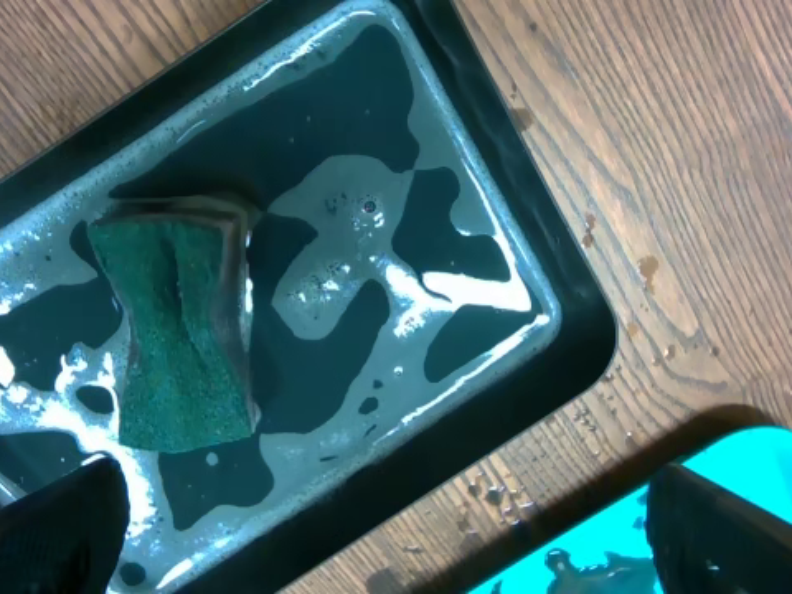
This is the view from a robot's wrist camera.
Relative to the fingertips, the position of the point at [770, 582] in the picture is lower.
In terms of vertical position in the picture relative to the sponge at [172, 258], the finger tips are further down.
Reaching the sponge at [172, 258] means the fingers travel 0.076 meters left, 0.001 meters up and 0.106 meters forward.
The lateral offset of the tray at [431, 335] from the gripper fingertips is 0.020 meters right.
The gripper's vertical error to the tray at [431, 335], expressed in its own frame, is 0.051 meters down.
